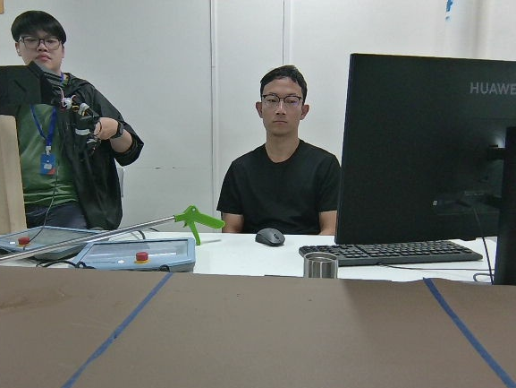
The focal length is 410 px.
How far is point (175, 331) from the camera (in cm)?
48.0
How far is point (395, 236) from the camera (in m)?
0.724
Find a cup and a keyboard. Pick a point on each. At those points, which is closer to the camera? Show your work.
Cup: at (320, 264), depth ≈ 67.6 cm
Keyboard: at (431, 251), depth ≈ 107.6 cm
Comparison: 67.6 < 107.6
Closer to the camera: cup
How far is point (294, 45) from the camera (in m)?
2.365
